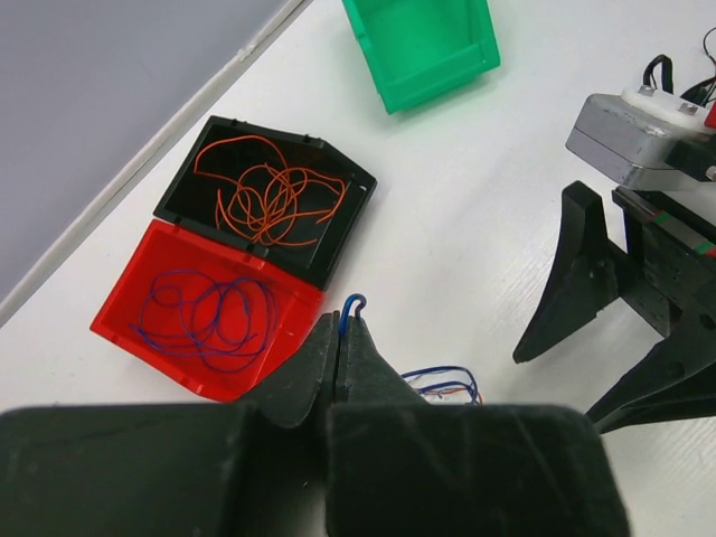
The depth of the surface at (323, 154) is 40 centimeters.
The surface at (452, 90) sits 46 centimeters from the camera.
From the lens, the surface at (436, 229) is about 41 centimeters away.
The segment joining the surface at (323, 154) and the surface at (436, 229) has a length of 13 centimeters.
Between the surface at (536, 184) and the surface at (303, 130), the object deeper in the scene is the surface at (303, 130).
